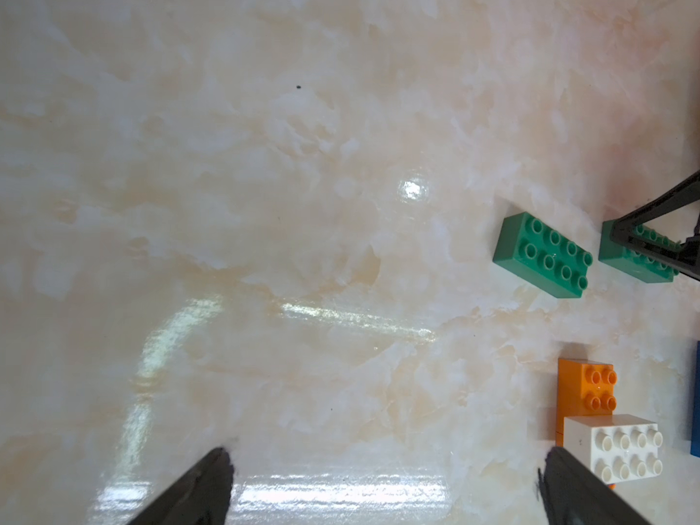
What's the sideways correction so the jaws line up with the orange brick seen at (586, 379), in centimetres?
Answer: I'd say 13 centimetres right.
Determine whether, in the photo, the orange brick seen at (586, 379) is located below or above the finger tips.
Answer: The orange brick seen at (586, 379) appears above the finger tips in the photo.
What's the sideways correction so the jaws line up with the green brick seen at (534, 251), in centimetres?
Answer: I'd say 9 centimetres right.
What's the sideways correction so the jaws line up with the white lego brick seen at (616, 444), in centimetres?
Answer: I'd say 14 centimetres right.
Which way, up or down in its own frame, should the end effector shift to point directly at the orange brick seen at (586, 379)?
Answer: It's down.
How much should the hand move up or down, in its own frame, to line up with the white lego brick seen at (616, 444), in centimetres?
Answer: Move the gripper 9 centimetres down.
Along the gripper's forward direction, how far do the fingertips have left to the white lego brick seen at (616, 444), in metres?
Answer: Something like 0.07 metres.
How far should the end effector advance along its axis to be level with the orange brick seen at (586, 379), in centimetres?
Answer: About 11 centimetres, forward only.
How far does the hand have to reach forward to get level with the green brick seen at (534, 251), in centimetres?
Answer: Roughly 13 centimetres ahead of the tips.
